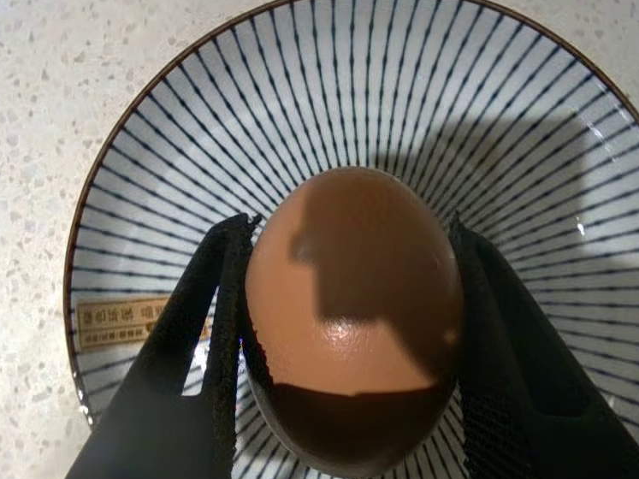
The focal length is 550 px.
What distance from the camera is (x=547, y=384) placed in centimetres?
8.5

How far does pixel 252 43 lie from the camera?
0.165m

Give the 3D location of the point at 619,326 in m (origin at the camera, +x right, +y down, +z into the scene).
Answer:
(0.091, 0.026, 0.169)

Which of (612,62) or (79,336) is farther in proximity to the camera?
(612,62)

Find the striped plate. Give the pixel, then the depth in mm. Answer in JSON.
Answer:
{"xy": [515, 127], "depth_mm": 177}

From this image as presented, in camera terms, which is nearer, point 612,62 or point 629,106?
point 629,106

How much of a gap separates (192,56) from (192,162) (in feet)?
0.105

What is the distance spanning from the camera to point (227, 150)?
0.177 meters

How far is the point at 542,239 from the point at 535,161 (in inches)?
0.97

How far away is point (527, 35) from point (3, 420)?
0.659ft

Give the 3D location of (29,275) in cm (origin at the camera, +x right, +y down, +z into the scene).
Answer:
(-9.5, 1.2, 17.5)

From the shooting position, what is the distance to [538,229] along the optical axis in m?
0.178

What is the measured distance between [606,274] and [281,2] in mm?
127

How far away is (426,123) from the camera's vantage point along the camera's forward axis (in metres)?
0.179

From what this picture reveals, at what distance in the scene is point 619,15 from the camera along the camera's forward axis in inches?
7.59

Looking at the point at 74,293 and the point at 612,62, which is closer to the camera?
the point at 74,293

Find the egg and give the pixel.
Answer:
(356, 316)

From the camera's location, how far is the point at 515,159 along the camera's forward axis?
0.177m

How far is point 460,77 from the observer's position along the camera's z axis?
17.6 centimetres
